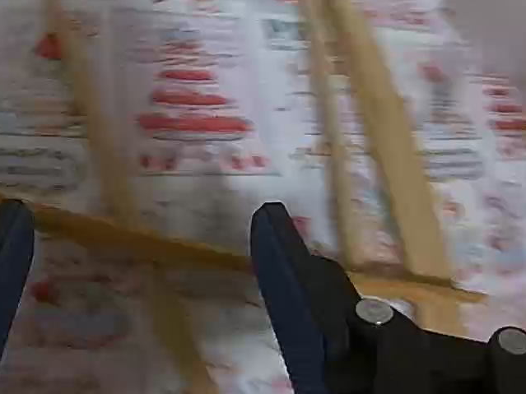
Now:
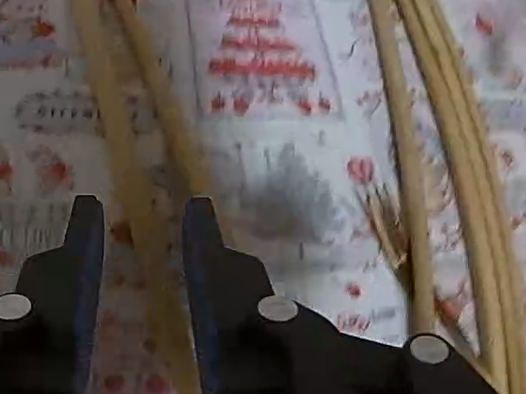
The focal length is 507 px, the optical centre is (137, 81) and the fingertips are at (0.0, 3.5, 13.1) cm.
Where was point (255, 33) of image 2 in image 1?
[189, 86]
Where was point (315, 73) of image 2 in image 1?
[251, 127]
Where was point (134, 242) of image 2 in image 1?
[56, 302]
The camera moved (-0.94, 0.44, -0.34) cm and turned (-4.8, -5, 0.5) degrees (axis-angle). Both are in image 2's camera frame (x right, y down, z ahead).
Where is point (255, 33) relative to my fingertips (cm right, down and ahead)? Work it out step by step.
In image 1: (189, 86)
Lens distortion: too large to triangulate
Depth by eye ≈ 18.3 cm
Right of the camera ≈ 4.4 cm
Down from the camera ≈ -1.8 cm
Offset = (right, down, depth) - fingertips = (4.4, -1.8, 18.3) - (0.0, 3.5, 13.1) = (4.4, -5.3, 5.2) cm
Between the fingers? no
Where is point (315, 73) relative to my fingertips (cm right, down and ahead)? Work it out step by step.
In image 1: (251, 127)
Lens distortion: too large to triangulate
Depth by eye ≈ 17.7 cm
Right of the camera ≈ 6.5 cm
Down from the camera ≈ -0.3 cm
Offset = (right, down, depth) - fingertips = (6.5, -0.3, 17.7) - (0.0, 3.5, 13.1) = (6.5, -3.8, 4.6) cm
Between the fingers? no
